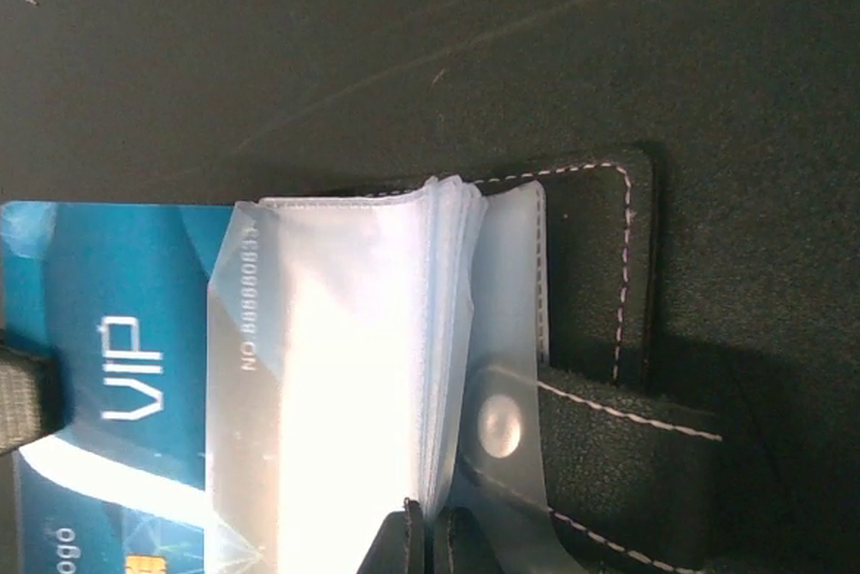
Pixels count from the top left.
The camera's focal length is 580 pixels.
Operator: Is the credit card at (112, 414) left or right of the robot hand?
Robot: Left.
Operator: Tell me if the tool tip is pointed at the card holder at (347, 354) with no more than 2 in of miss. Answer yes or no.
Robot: Yes.
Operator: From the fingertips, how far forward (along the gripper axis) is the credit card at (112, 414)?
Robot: 0.9 in.
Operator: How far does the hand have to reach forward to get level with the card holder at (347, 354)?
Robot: 0.7 in.
